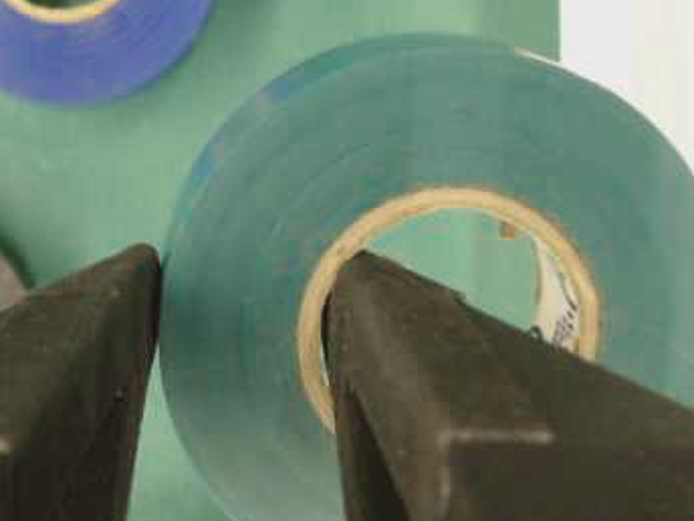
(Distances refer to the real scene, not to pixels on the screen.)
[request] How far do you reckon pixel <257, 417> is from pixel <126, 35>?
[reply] approximately 0.160 meters
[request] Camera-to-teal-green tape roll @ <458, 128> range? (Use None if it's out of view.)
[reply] approximately 0.145 meters
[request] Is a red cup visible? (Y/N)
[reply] N
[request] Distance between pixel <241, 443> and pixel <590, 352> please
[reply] approximately 0.041 meters
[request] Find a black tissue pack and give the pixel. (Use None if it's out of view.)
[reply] None
